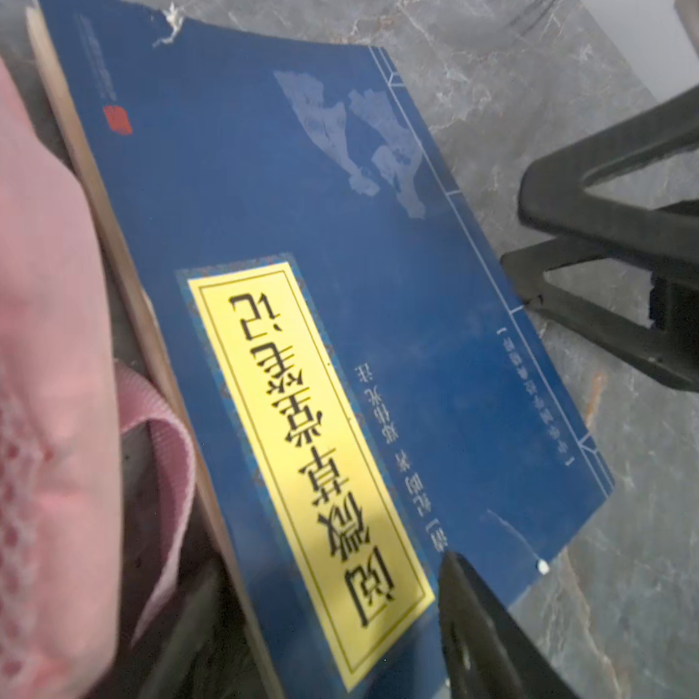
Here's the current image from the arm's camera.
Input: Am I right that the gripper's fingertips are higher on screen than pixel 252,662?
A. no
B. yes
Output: B
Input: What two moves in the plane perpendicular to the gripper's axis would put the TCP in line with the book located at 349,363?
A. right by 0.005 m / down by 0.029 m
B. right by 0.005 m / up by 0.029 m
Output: B
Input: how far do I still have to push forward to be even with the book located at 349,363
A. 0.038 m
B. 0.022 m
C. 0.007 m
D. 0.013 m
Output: A
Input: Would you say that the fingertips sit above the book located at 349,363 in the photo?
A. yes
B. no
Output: B
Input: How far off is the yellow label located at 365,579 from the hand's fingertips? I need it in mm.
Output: 9 mm
